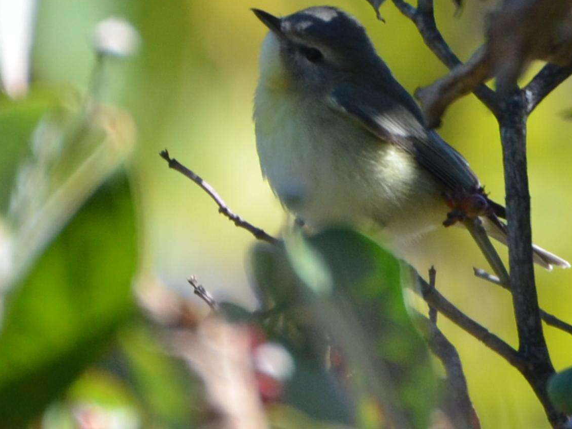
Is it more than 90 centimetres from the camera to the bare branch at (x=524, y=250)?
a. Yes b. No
b. No
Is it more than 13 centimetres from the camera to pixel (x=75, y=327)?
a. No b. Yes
b. Yes
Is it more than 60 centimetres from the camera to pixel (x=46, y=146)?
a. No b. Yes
a. No
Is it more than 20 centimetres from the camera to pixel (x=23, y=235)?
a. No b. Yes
b. Yes
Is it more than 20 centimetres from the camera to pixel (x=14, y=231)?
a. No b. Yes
b. Yes
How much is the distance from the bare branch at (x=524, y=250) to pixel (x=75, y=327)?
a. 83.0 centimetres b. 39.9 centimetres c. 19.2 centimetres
c. 19.2 centimetres
